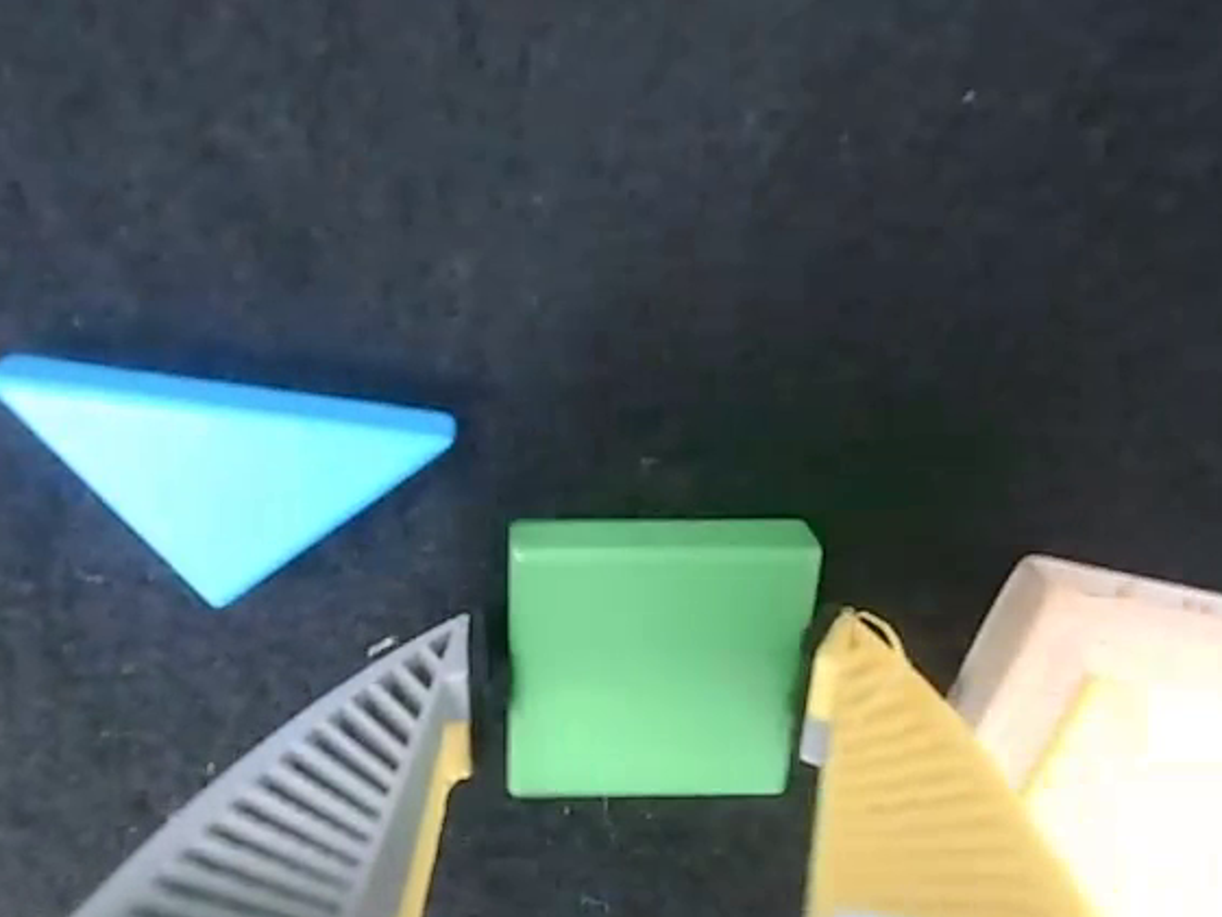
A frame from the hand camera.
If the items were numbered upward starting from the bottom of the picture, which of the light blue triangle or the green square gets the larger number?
the light blue triangle
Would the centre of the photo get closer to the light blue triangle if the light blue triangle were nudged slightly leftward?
no
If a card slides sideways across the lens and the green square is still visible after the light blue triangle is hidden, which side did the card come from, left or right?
left
